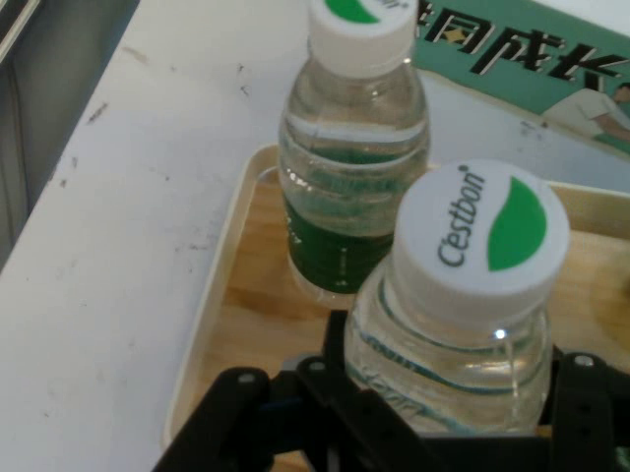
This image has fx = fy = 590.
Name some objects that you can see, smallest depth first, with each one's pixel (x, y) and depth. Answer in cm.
- wooden tray: [252, 313], 33.2 cm
- green book: [573, 73], 35.0 cm

